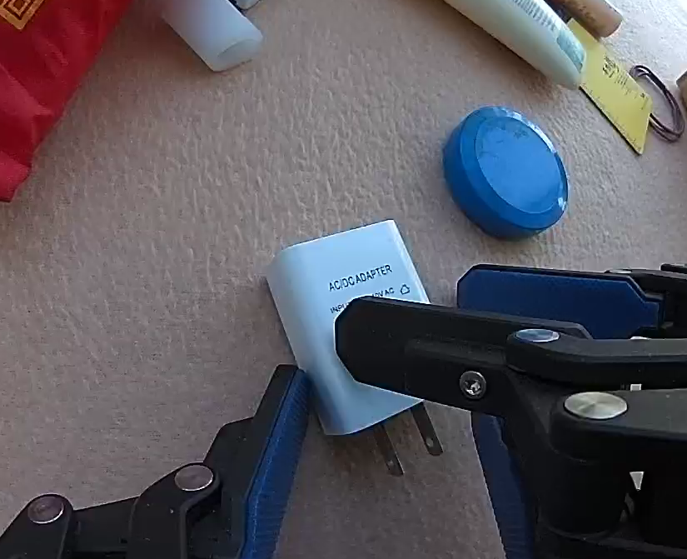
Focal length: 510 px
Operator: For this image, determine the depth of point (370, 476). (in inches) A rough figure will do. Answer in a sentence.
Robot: Seen from the camera, point (370, 476) lies at a depth of 5in.
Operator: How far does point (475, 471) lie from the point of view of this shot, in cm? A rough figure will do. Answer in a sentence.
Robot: The distance between the lens and point (475, 471) is 14cm.
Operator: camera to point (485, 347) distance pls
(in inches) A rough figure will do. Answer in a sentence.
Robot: The depth of point (485, 347) is 4in.
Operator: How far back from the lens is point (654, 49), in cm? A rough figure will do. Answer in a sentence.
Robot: Looking through the camera, point (654, 49) is about 28cm away.
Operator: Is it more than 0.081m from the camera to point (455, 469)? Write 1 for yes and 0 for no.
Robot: 1
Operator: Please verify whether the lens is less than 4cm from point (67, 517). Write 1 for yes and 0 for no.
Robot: 0
